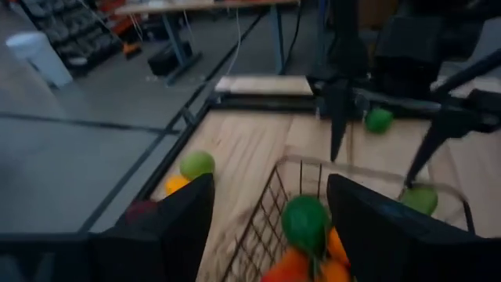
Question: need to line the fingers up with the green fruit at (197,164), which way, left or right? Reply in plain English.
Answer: Pretty sure it's left.

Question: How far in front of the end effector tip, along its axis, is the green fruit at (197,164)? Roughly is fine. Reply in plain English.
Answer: Close to 35 cm.

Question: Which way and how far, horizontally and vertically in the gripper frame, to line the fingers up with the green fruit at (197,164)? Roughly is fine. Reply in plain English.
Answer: Go 12 cm left and 15 cm down.

